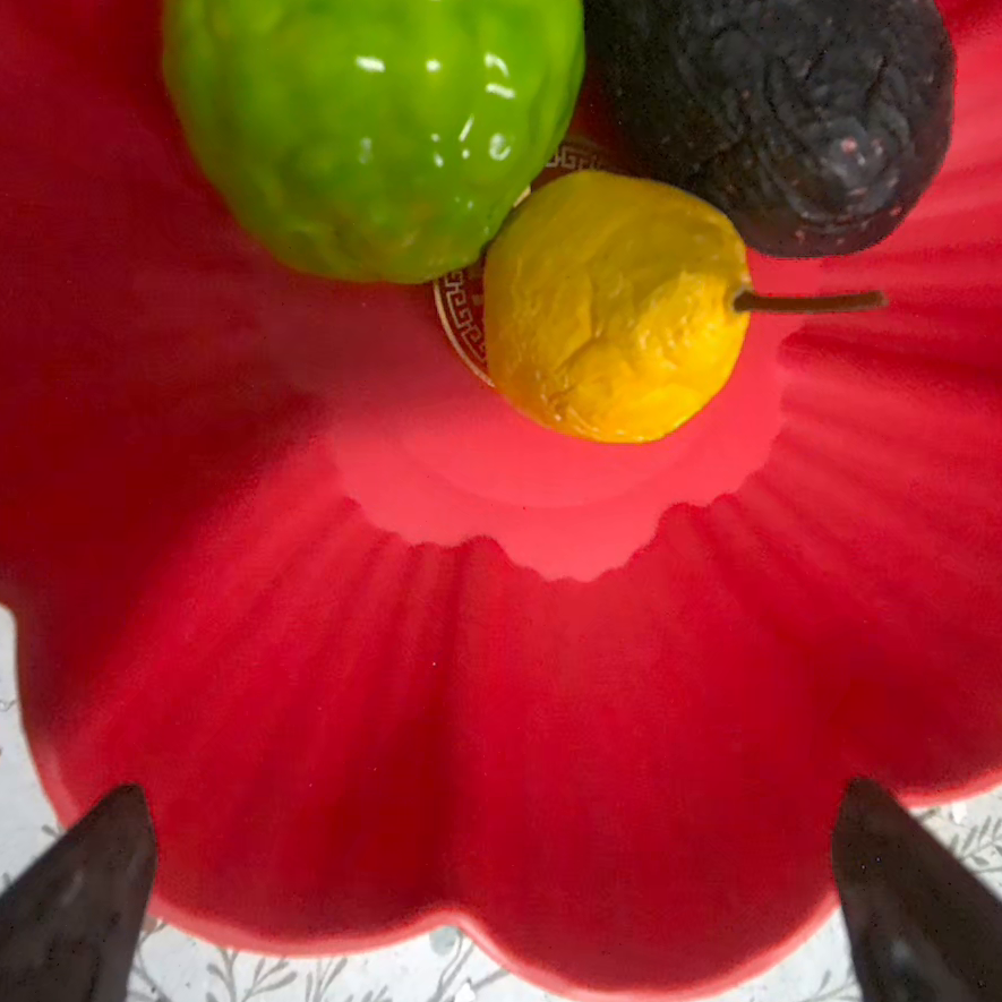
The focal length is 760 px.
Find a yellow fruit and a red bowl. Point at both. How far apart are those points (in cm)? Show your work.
Yellow fruit: pixel (613, 283), depth: about 13.0 cm
Red bowl: pixel (506, 679), depth: about 16.8 cm
Offset in the image plane: about 7.8 cm
Depth offset = 16.8 - 13.0 = 3.8 cm
Distance = sqrt(offset in the image plane^2 + depth offset^2) = sqrt(7.8^2 + 3.8^2) = 8.7 cm
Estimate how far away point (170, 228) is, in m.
0.155
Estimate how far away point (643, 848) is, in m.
0.155
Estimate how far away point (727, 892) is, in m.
0.149
